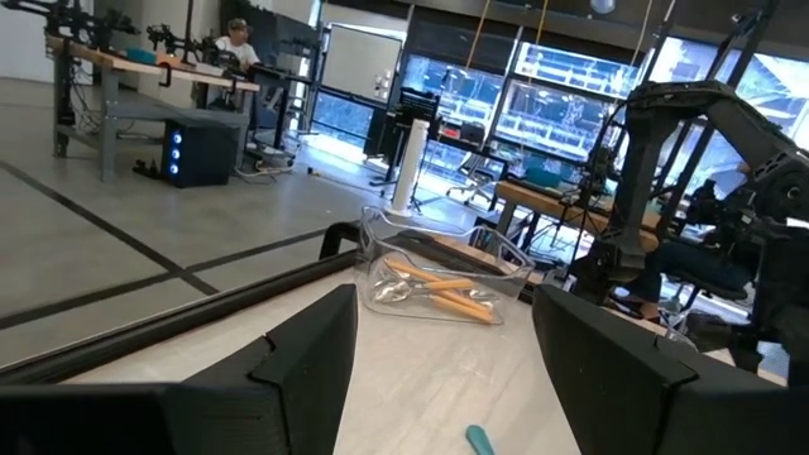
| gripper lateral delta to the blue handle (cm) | right by 5.5 |
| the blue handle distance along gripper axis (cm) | 21.3 |
